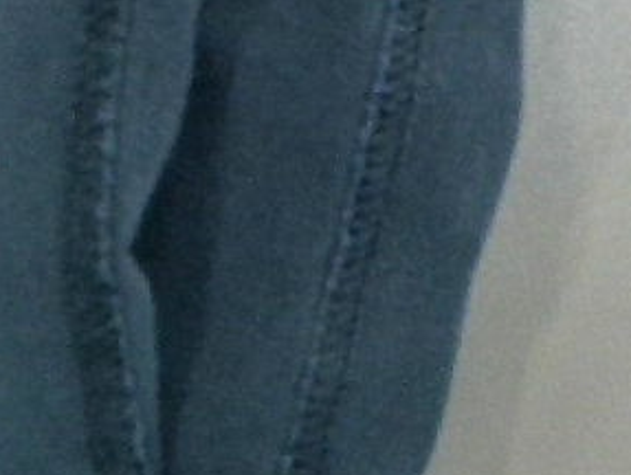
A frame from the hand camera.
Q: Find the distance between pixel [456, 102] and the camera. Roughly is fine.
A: about 13 cm
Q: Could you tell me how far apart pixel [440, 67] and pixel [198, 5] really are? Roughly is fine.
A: about 3 cm
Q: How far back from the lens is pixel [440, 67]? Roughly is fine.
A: about 13 cm
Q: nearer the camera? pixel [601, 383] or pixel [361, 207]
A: pixel [361, 207]
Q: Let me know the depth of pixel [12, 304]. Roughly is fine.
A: about 13 cm
